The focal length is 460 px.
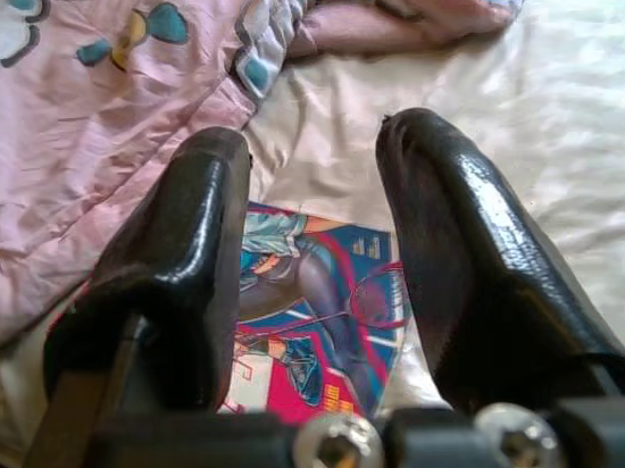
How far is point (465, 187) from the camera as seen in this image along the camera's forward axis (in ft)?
0.216

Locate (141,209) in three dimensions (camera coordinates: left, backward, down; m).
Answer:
(0.027, -0.070, -0.004)

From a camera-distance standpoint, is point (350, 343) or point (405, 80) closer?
point (350, 343)

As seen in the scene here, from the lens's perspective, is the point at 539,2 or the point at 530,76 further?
the point at 539,2

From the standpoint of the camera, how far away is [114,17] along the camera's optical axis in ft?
1.817

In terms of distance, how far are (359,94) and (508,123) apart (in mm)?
148

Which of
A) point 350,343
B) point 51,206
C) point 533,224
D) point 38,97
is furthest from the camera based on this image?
point 38,97

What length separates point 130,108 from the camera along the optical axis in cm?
42.4

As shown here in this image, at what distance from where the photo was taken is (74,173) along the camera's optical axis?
1.264 feet

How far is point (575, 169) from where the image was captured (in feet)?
1.235

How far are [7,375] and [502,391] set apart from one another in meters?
0.344

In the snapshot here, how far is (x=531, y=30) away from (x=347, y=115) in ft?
0.909

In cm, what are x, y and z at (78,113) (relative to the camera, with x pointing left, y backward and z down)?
(23.1, -44.3, -12.0)

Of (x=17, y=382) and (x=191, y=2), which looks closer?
(x=17, y=382)

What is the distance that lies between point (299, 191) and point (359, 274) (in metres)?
0.109

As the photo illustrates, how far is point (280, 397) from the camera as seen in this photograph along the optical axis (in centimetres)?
25.6

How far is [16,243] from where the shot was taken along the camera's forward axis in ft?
1.127

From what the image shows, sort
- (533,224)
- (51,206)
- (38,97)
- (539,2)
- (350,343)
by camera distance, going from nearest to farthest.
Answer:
(533,224), (350,343), (51,206), (38,97), (539,2)

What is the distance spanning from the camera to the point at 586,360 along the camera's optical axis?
0.212 ft

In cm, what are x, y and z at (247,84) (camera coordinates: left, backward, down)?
(6.5, -44.5, -14.8)

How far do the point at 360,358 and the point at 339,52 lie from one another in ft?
1.259

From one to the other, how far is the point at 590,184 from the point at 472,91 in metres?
0.155

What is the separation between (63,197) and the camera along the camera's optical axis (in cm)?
37.3
